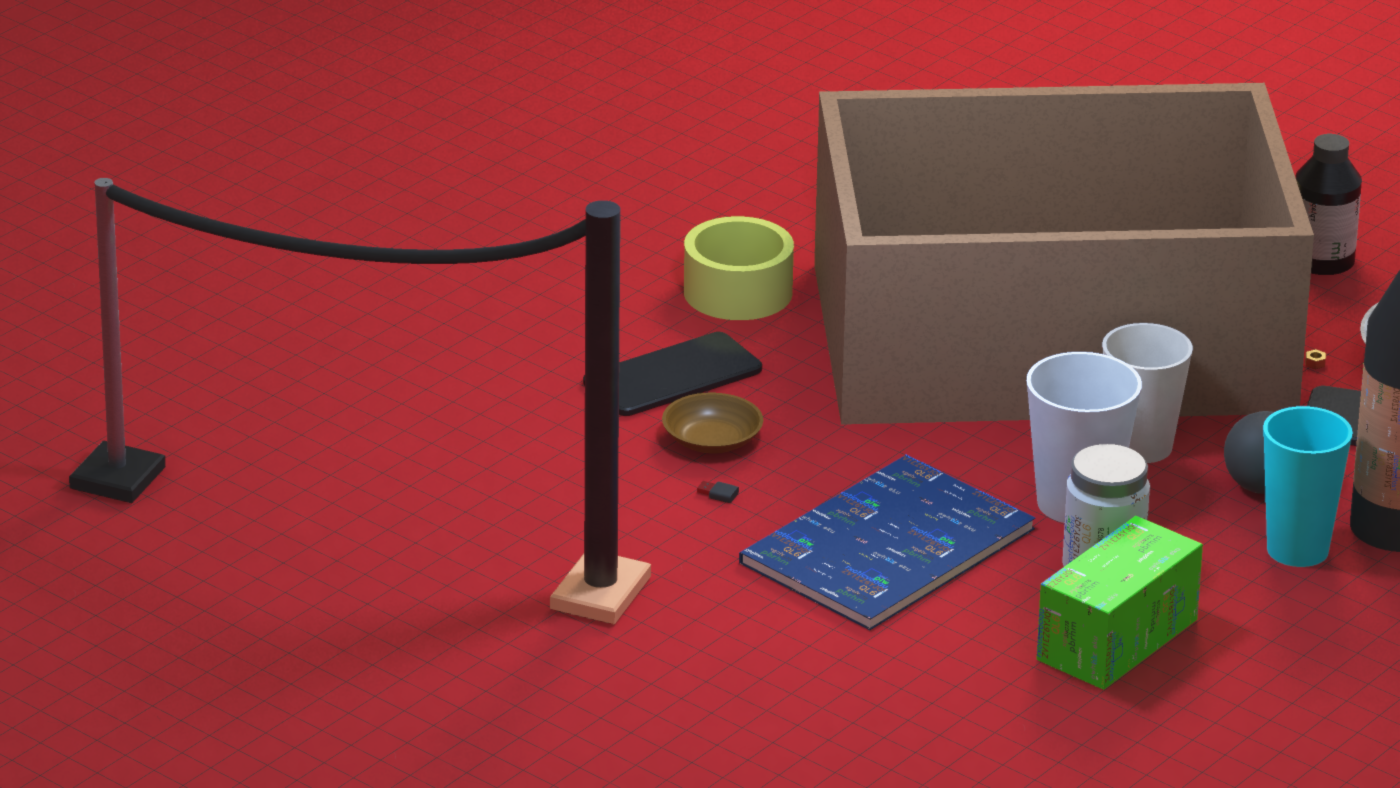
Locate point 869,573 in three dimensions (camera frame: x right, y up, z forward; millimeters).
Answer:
(133, -141, 4376)

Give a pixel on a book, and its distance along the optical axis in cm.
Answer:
[887,541], 441.5 cm

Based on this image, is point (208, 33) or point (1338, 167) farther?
point (208, 33)

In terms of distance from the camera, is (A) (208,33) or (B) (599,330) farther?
(A) (208,33)

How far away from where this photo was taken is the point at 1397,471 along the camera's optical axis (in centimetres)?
439.5

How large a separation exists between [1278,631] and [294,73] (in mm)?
1212

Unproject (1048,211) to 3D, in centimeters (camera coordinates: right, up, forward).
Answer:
(29.9, 15.6, 477.8)

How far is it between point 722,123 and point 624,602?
31.41 inches

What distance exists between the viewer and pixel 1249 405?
4.602m

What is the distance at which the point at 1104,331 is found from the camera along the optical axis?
4555mm

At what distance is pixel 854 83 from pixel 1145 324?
0.632 meters

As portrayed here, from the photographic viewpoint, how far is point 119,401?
14.610ft

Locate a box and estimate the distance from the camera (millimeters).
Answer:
(1119, 602), 4237 millimeters

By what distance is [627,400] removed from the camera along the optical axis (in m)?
4.597

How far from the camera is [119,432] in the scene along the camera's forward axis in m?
4.467

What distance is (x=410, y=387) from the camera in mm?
4625

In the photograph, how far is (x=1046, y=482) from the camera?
4450 mm

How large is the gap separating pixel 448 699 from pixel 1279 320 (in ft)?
2.607

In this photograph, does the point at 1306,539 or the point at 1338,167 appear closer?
the point at 1306,539
